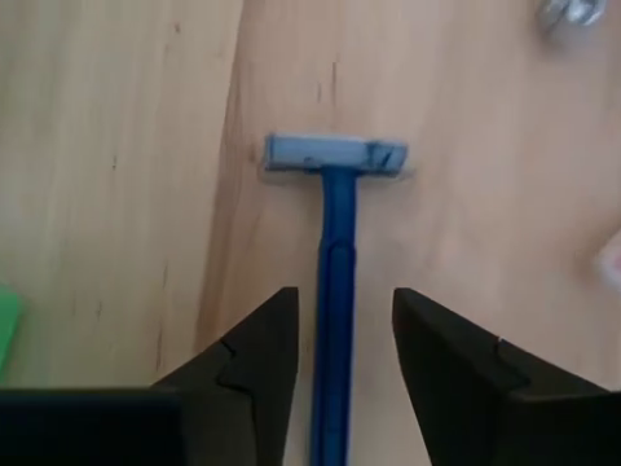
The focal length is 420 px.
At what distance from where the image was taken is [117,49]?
12.1 cm

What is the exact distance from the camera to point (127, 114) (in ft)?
0.394

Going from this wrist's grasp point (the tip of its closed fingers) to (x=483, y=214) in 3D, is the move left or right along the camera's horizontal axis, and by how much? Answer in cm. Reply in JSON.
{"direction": "right", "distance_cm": 4.5}

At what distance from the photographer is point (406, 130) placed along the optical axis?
132 mm

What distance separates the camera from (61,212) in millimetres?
115

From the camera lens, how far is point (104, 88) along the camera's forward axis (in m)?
0.120

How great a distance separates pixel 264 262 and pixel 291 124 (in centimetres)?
4.2

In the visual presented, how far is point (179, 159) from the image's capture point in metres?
0.121

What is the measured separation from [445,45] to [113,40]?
103 millimetres

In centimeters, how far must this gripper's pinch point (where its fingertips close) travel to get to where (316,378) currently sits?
2.3

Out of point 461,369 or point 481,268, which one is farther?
point 481,268

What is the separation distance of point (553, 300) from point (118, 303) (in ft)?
0.435

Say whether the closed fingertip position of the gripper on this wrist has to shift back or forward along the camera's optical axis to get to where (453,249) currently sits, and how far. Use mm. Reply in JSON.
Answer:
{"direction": "forward", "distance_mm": 21}

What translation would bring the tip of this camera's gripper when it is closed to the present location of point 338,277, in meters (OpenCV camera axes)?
(-0.002, -0.008, 0.007)

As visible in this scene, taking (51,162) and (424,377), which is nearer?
(424,377)

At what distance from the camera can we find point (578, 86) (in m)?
0.142

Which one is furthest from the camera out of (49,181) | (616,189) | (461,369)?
(616,189)

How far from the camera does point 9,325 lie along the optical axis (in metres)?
0.108

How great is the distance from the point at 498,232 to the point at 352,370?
0.064 meters

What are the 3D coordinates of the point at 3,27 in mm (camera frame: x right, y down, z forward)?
(-87, -58, 117)

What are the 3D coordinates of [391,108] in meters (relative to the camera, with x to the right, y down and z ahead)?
(0.025, -0.039, 0.132)

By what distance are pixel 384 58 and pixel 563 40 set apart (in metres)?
0.064

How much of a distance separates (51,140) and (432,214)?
0.113m

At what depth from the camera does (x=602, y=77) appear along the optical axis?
144 millimetres

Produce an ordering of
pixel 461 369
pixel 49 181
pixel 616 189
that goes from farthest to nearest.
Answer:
pixel 616 189 > pixel 49 181 > pixel 461 369

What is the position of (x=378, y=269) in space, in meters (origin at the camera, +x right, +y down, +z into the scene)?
(0.021, 0.011, 0.127)
